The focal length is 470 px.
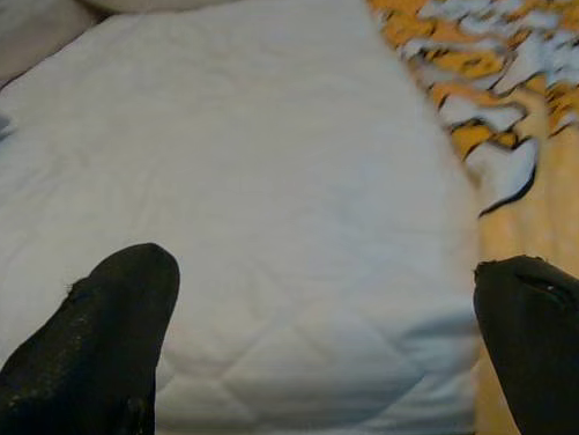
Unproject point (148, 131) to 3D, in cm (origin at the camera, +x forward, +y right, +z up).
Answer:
(65.7, -19.5, 11.8)

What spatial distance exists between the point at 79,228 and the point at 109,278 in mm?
446

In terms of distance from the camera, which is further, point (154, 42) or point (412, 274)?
point (154, 42)

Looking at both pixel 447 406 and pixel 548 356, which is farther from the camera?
pixel 447 406

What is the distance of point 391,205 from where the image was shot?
1.466ft

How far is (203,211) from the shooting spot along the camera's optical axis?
483 mm

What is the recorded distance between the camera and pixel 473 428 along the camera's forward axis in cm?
34.6

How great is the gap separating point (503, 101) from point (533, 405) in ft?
1.679

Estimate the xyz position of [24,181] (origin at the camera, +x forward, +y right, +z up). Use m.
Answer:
(0.578, -0.324, 0.044)

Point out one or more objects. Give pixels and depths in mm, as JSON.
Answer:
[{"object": "bare white mattress", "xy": [264, 191], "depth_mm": 499}]

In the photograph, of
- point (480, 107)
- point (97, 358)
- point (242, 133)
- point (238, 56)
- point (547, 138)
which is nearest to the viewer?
point (97, 358)

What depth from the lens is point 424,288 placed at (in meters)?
0.359

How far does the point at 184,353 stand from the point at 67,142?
1.388 ft

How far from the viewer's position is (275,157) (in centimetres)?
55.2

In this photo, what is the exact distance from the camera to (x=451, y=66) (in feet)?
2.155

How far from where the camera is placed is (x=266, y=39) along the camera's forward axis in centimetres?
92.4

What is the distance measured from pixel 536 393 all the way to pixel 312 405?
0.296 m

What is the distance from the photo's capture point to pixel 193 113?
2.256 feet
